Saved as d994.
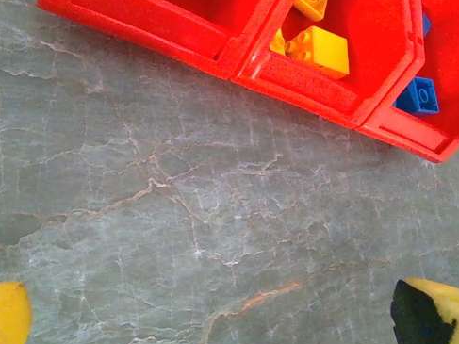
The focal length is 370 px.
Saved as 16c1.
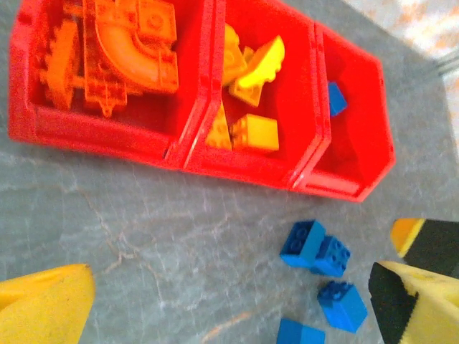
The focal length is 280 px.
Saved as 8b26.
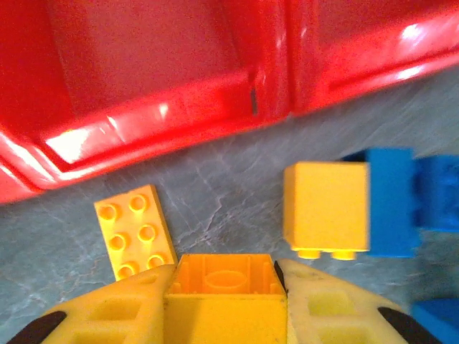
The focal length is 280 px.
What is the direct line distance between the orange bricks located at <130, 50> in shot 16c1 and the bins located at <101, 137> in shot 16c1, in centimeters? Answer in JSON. {"value_cm": 7.8}
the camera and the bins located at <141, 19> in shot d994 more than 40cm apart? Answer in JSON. {"value": false}
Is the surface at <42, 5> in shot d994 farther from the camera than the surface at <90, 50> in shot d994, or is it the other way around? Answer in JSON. {"value": "surface at <90, 50> in shot d994"}
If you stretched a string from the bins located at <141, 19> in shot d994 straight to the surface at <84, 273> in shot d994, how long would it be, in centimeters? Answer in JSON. {"value_cm": 14.3}
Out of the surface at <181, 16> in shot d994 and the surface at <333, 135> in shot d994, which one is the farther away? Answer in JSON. {"value": "surface at <333, 135> in shot d994"}
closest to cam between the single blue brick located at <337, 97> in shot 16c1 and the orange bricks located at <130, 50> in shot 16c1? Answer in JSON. {"value": "orange bricks"}
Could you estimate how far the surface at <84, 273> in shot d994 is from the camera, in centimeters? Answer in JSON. {"value_cm": 19.8}
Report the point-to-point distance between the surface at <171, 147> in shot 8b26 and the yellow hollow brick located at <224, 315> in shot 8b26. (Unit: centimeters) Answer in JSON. {"value_cm": 7.9}
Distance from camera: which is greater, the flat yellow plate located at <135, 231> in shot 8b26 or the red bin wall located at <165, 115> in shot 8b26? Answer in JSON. {"value": "flat yellow plate"}
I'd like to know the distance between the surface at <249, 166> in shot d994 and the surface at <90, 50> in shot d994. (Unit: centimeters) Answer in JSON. {"value_cm": 13.3}
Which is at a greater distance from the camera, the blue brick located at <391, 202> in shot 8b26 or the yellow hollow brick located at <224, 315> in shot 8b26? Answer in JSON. {"value": "blue brick"}
